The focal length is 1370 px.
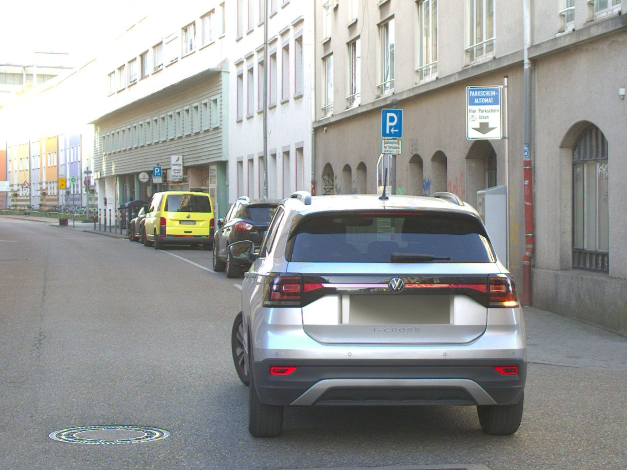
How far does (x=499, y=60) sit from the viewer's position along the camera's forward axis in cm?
2122

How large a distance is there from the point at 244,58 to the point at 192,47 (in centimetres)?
1011

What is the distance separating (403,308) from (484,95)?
11.7m

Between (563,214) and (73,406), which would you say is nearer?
(73,406)

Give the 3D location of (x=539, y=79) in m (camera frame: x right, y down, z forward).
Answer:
(3.11, -2.13, 18.82)

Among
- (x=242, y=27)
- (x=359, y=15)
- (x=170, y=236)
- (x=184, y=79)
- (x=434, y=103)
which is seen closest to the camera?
(x=434, y=103)

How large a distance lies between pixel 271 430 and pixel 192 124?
173 ft

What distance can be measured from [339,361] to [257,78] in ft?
133

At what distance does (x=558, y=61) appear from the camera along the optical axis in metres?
18.4

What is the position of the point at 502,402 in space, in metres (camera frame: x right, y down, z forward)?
(1.11, 0.97, 7.99)

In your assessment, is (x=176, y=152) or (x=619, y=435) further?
(x=176, y=152)

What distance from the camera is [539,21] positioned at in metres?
18.7

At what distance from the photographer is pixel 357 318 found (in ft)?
26.3

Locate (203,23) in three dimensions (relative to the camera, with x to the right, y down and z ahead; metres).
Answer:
(-4.75, -9.06, 58.87)

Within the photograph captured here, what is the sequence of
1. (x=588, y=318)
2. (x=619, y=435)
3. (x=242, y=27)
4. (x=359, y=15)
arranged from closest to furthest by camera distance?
(x=619, y=435), (x=588, y=318), (x=359, y=15), (x=242, y=27)

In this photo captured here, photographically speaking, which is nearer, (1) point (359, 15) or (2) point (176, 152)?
(1) point (359, 15)

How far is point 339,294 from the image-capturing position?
7.97 meters

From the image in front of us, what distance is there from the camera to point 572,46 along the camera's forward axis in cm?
1742

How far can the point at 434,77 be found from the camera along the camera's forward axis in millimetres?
25423

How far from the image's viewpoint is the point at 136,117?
74921 millimetres

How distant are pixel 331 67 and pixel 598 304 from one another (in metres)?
20.0

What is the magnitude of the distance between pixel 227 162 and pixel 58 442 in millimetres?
47136

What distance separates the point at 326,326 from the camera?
7.99m
